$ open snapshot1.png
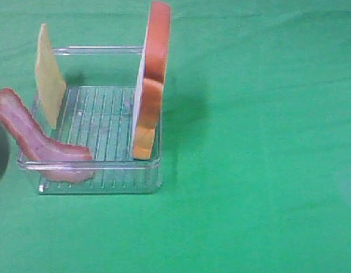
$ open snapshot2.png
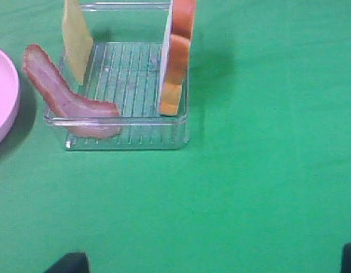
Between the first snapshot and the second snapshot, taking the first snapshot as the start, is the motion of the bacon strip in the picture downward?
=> no
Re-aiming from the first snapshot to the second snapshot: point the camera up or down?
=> down
